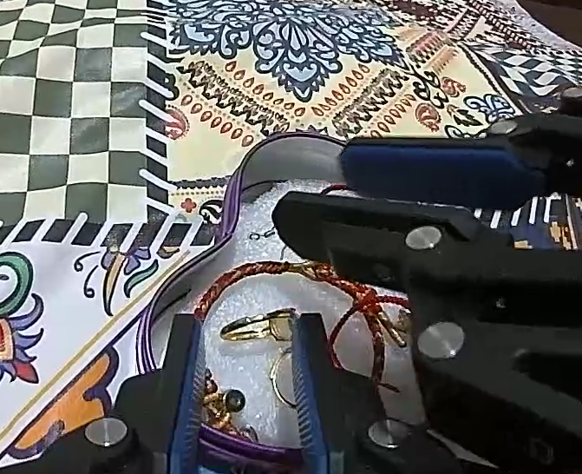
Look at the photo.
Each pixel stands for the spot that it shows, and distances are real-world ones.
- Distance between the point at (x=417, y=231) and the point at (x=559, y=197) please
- Estimated: 15.4 centimetres.
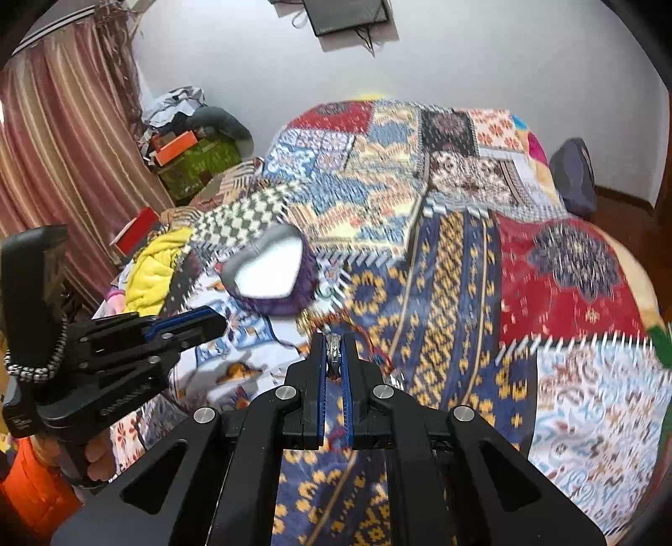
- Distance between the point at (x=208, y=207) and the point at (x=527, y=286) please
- Estimated: 111.8 centimetres.
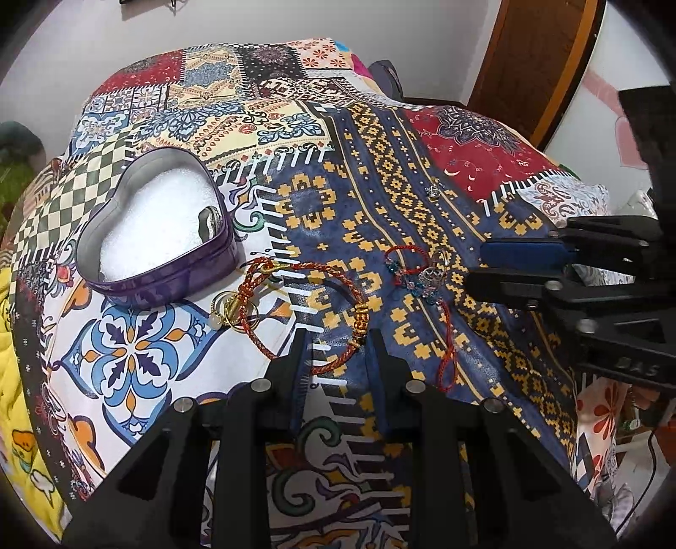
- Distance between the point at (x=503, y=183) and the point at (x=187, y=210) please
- Estimated: 22.2 centimetres.
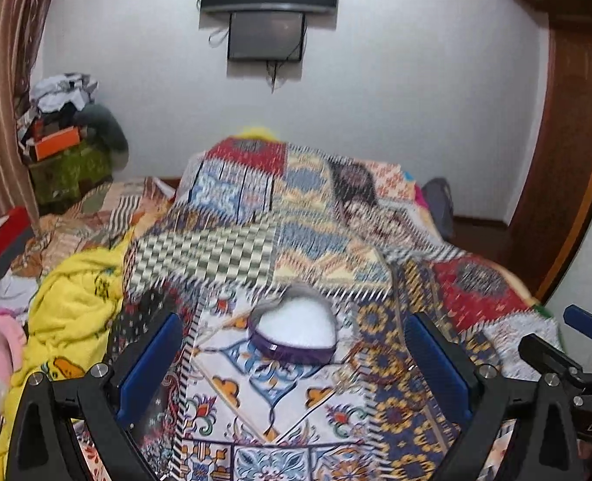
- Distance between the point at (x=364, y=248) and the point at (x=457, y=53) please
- Estimated: 166.4 centimetres.
